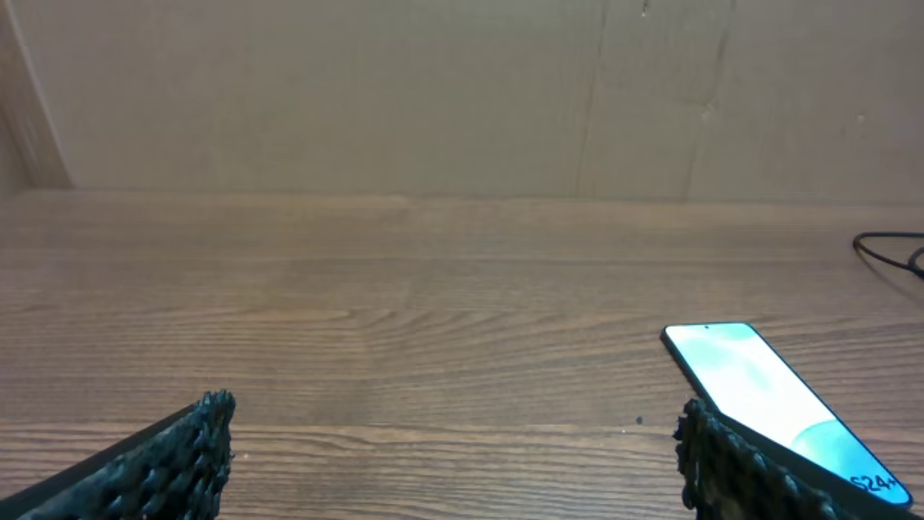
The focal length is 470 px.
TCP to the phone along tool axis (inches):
8
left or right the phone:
right
